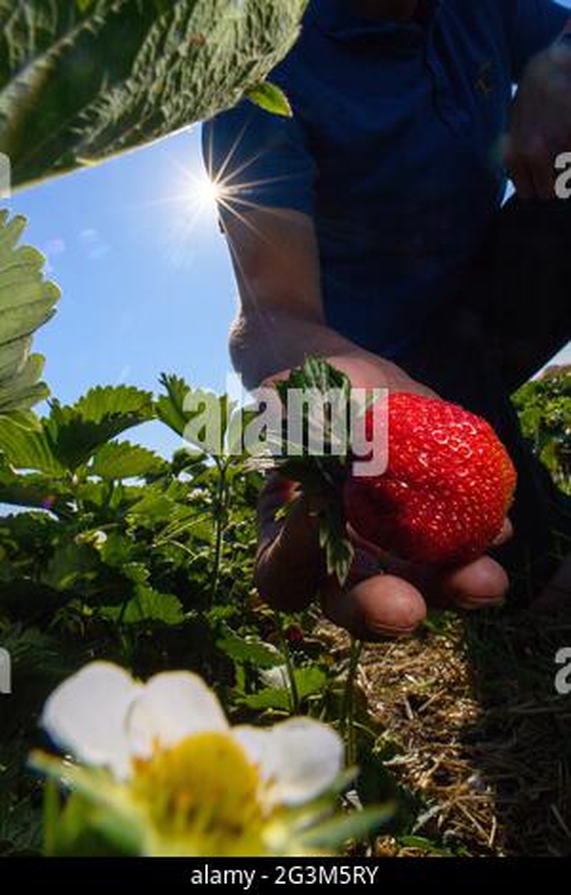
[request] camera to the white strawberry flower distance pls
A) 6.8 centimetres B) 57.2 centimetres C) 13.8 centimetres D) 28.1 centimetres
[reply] C)
